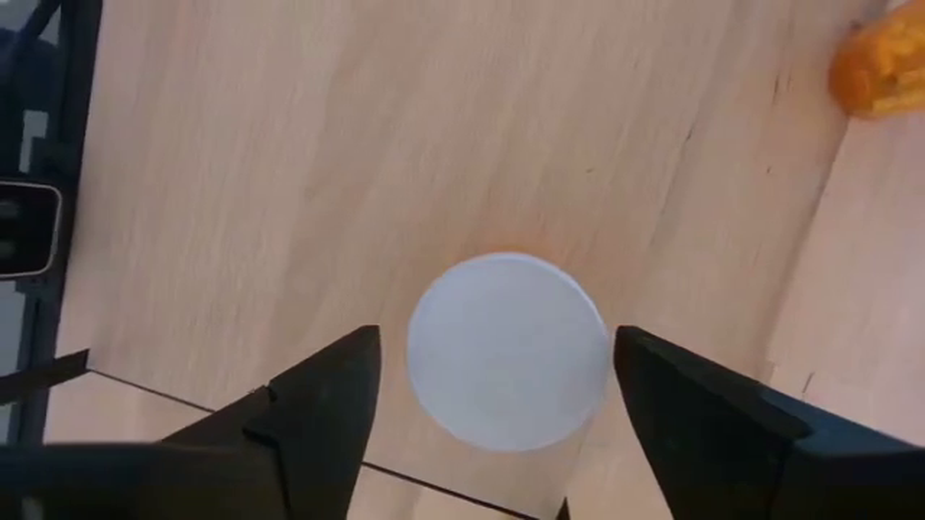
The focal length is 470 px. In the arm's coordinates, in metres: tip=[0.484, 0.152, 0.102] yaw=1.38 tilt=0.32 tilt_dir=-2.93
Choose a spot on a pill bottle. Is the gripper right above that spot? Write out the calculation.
Pill bottle: pixel (505, 351)
Going straight down, the gripper lands at: (504, 342)
Gap right in the picture ≈ 0.000 m
Gap up in the picture ≈ 0.000 m
Picture right, in the arm's axes = (cos(yaw), sin(yaw)) = (cos(1.38), sin(1.38)) = (0.190, 0.982)
Picture up, in the arm's axes = (-sin(yaw), cos(yaw)) = (-0.982, 0.190)
Move = gap right · picture right + gap up · picture up = 0.000 · (0.190, 0.982) + 0.000 · (-0.982, 0.190) = (0.000, 0.000) m
New position = tip + move = (0.484, 0.152) + (0.000, 0.000) = (0.484, 0.152) m
Distance to move = √(0.000² + 0.000²) = 0.000 m
Lined up (within 0.02 m)? 0.000 < 0.02, so yes
